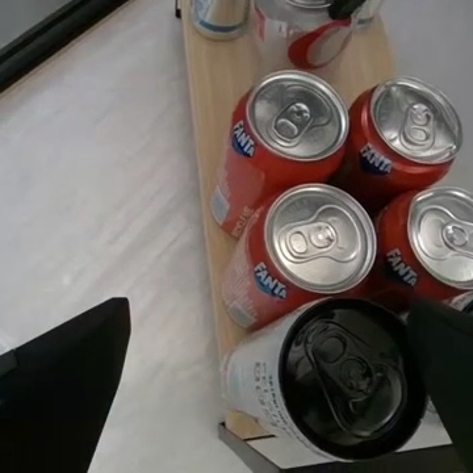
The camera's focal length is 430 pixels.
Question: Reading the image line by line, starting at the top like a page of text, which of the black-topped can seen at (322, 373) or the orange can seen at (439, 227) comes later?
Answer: the black-topped can

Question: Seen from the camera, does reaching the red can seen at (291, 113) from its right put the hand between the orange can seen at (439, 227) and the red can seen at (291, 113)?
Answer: yes

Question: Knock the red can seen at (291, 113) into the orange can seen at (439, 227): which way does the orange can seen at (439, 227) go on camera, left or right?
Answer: right

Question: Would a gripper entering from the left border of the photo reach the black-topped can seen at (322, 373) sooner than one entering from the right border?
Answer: no

